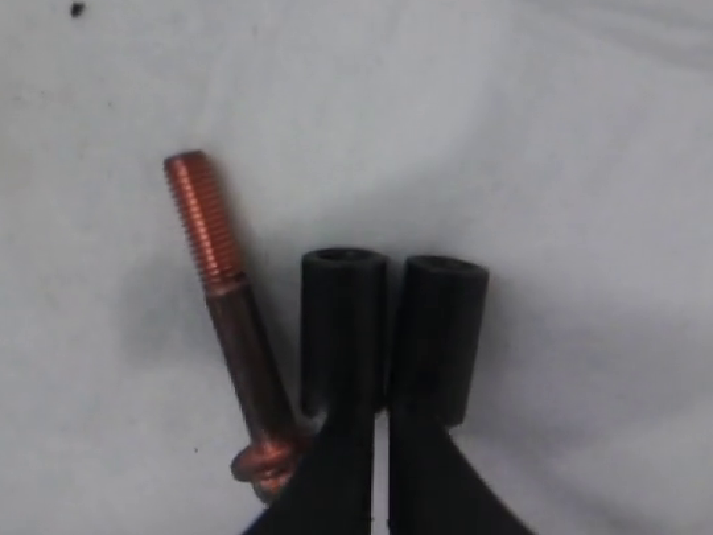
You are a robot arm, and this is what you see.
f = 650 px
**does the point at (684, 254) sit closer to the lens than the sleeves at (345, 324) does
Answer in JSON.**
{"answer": false}

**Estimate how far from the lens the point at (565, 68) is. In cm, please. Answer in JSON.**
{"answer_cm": 13.8}

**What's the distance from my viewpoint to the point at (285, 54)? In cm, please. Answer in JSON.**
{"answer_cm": 13.1}

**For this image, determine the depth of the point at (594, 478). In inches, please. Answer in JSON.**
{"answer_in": 6.3}

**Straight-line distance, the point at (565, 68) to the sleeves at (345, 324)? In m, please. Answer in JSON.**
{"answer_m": 0.074}

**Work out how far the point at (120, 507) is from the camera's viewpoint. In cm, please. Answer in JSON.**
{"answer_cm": 14.8}

